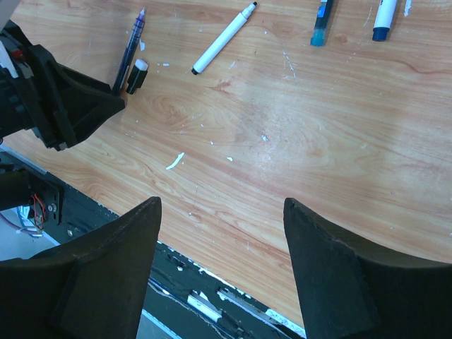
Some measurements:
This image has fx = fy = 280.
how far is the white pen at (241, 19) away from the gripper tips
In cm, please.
17.8 cm
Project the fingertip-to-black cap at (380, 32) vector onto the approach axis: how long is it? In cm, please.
11.3 cm
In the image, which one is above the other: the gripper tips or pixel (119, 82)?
Pixel (119, 82)
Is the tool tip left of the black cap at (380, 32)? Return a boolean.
True
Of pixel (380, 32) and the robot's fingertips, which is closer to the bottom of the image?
The robot's fingertips
